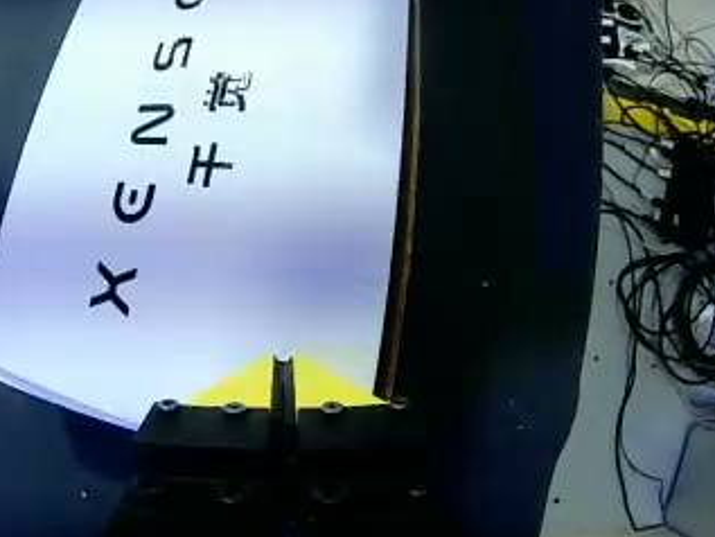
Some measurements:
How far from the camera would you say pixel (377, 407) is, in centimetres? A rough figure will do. 9 centimetres
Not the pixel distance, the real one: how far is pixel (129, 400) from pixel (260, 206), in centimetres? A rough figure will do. 6 centimetres
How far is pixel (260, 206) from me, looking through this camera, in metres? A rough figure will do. 0.12 metres
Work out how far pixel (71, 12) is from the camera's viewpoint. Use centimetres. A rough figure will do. 20 centimetres
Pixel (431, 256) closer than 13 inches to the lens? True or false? true
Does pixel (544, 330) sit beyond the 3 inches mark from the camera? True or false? true
